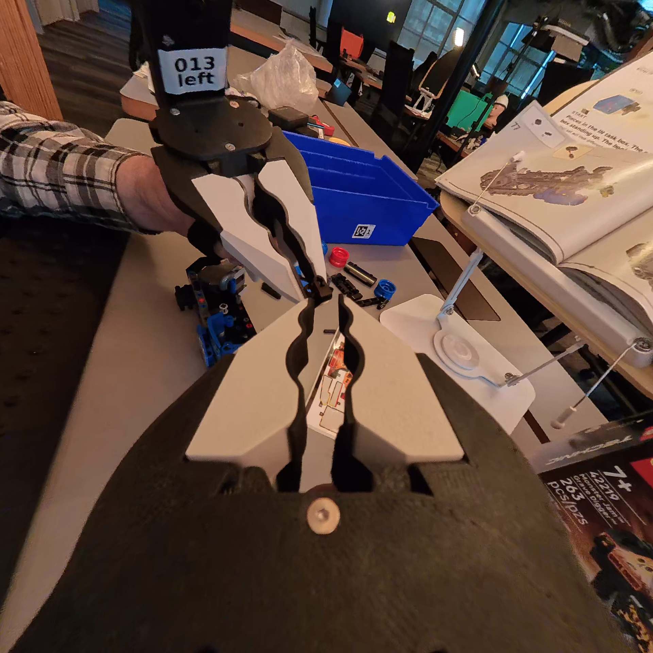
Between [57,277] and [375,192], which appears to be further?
[375,192]

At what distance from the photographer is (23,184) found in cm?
25.9

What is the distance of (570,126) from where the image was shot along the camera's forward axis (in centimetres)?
31.1

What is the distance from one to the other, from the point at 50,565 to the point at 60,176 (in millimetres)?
315

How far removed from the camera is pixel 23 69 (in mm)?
481

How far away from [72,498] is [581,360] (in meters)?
2.66

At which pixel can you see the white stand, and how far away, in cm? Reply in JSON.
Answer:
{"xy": [459, 353], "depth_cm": 40.3}

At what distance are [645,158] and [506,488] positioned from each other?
0.38 meters

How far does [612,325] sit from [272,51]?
1968 millimetres

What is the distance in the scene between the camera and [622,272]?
0.721 feet

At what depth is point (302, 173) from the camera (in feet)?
0.62

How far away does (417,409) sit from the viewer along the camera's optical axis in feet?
0.24

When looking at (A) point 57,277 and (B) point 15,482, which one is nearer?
(B) point 15,482

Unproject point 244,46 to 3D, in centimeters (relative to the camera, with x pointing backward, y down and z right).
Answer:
(-145.5, -148.6, -43.6)

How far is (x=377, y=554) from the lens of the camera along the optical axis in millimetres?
45

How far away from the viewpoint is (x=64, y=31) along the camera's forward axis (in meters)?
2.98

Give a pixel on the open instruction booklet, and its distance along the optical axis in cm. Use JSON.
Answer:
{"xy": [565, 169], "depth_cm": 28.5}

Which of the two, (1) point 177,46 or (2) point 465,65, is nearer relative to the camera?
(1) point 177,46

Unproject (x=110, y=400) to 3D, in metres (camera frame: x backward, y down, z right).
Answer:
(-0.233, 0.063, -0.184)
